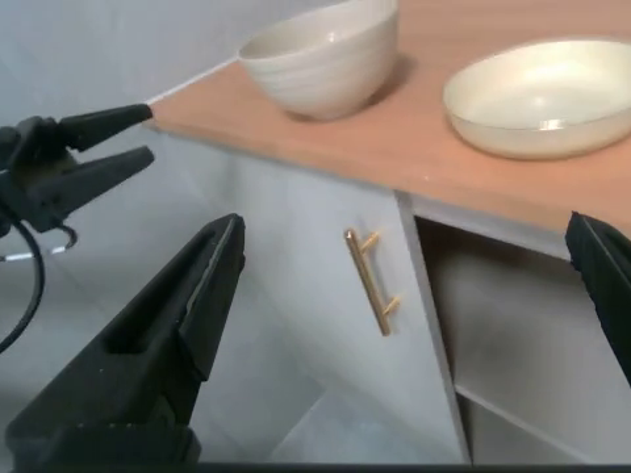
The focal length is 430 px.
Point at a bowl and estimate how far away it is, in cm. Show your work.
Pixel: (318, 59)
Opposite edges: (255, 82), (396, 45)
Size in pixels = √((396 - 255)² + (82 - 45)²) = 146 px
True size ≈ 12.2 cm
Depth = focal length × true size / size in pixels = 430 × 12.2 / 146 = 35.9 cm
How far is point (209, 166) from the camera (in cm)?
54.6
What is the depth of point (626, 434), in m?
0.46
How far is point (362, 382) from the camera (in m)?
0.76
